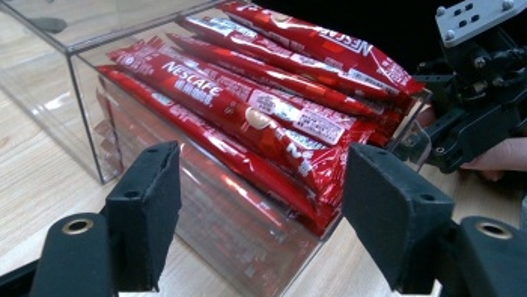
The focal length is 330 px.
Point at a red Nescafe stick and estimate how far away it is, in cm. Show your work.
Pixel: (268, 76)
Opposite edges: (167, 35), (373, 116)
Size in the image = sqrt((373 - 167)^2 + (116 - 35)^2) = 221 px
Real size: about 13.4 cm
Distance = focal length * real size / size in the image = 330 * 13.4 / 221 = 20.0 cm
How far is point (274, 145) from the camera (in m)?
0.144
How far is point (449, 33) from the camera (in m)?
0.220
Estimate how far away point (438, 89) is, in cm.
26.9
